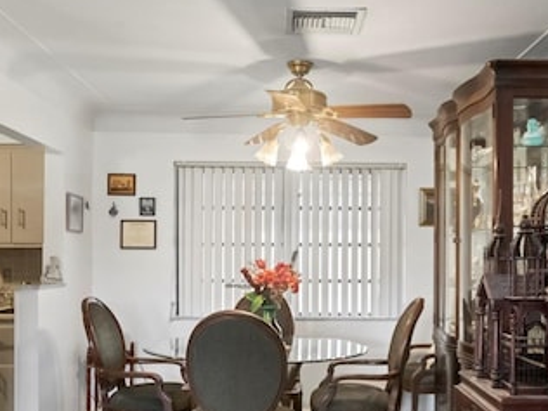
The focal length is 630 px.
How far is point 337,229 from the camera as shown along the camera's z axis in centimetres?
531

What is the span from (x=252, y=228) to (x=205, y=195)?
483 mm

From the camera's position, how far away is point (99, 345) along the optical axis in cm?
378

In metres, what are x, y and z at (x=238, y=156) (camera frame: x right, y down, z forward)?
(-0.29, -0.39, 5.35)

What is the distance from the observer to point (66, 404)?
4.49 metres

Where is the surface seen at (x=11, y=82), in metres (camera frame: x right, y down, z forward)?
(-1.52, -0.70, 3.87)

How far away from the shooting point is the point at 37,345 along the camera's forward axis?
4.03 m

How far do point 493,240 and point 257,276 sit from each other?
136cm

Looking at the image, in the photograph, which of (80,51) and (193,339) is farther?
(80,51)

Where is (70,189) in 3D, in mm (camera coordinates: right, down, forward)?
(-1487, -102, 4777)

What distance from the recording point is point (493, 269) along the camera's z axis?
9.48ft

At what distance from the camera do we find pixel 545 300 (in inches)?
90.5

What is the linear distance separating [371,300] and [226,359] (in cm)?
257

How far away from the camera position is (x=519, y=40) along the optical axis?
3333 mm

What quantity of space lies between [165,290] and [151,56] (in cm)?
219

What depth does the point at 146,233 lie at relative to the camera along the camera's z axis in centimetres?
530

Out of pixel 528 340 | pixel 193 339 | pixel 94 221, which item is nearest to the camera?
pixel 528 340

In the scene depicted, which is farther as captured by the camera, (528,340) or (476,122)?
(476,122)

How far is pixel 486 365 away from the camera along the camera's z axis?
2.64 m

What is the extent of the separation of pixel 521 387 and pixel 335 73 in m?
2.32

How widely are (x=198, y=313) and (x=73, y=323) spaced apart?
1052 mm

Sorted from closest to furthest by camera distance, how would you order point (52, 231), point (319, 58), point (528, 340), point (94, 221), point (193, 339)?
point (528, 340) → point (193, 339) → point (319, 58) → point (52, 231) → point (94, 221)

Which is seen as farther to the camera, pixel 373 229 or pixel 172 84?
pixel 373 229
